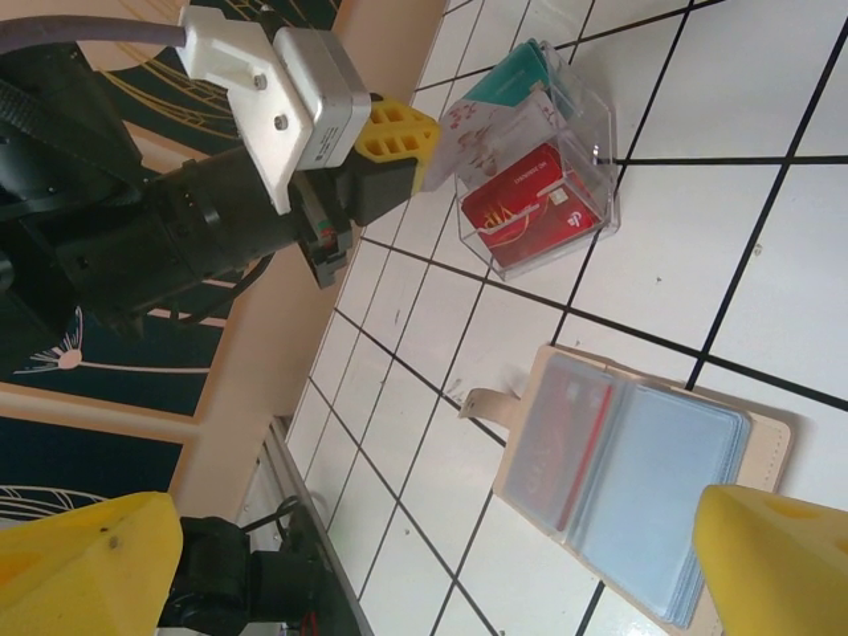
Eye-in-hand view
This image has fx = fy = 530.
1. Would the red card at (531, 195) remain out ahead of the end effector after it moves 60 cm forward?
Nope
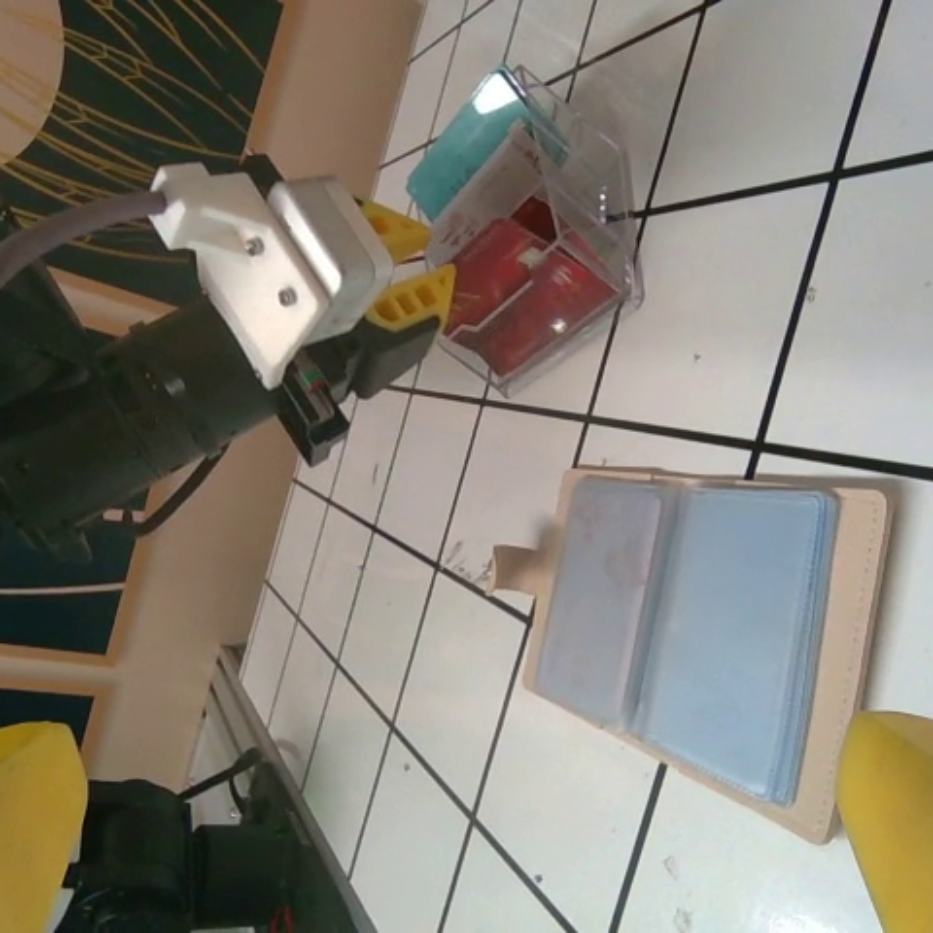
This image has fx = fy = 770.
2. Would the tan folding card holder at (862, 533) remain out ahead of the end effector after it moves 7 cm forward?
Yep
